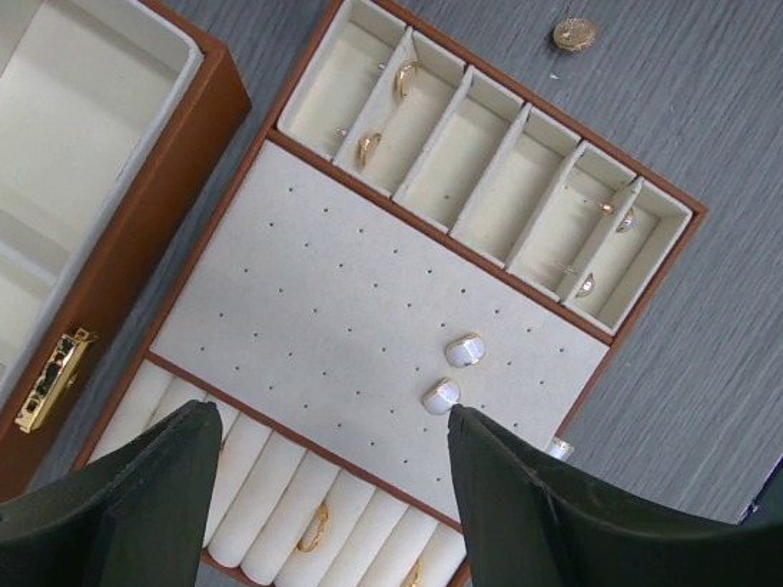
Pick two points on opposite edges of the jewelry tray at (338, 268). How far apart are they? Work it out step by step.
Physical span ≈ 21.1 cm
Edges: (221, 569), (530, 92)
Apparent span = √((530 - 221)² + (569 - 92)²) = 568 px
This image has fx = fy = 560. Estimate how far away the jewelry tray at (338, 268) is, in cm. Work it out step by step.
Depth = focal length · physical span / apparent span = 560 · 21.1 / 568 = 20.8 cm
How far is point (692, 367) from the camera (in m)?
0.236
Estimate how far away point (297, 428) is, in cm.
21.1
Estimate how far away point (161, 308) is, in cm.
20.4
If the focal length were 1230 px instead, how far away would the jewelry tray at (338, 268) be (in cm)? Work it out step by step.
Depth = focal length · physical span / apparent span = 1230 · 21.1 / 568 = 45.7 cm
